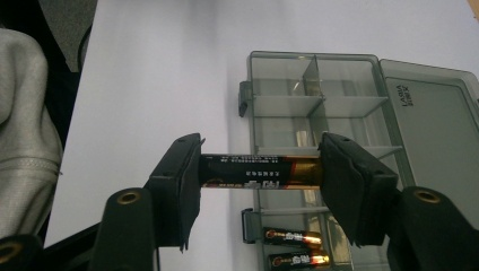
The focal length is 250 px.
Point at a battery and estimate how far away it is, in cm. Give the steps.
Location: (228, 172)
Endpoints: (260, 187), (261, 156)
Size in pixels = √((261 − 260)² + (187 − 156)²) = 31 px
Physical size ≈ 1.1 cm
Distance from the camera = focal length × physical size ÷ size in pixels = 250 × 1.1 ÷ 31 = 8.9 cm
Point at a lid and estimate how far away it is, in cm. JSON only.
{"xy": [433, 93], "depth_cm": 27.6}
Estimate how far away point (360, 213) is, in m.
0.064
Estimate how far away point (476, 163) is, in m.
0.257
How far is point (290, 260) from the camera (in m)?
0.199
